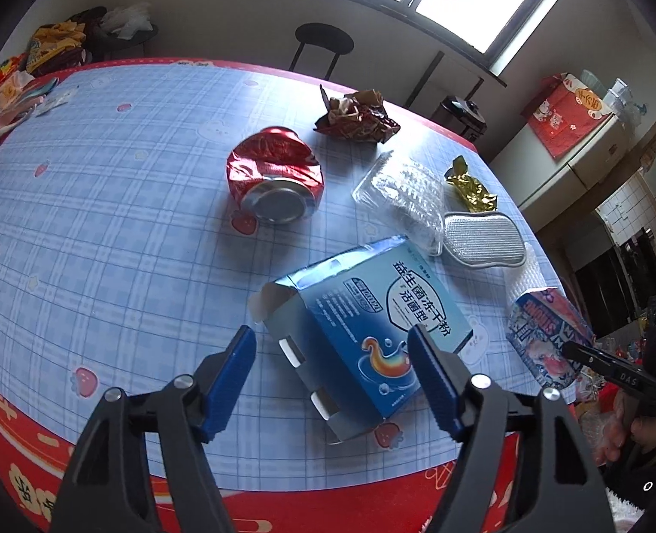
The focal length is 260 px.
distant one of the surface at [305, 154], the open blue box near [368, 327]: surface at [305, 154]
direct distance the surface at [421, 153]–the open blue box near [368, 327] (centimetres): 37.0
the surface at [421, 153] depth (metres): 0.426
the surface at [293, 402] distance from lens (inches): 7.1
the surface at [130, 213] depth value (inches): 7.9
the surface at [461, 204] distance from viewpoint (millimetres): 389
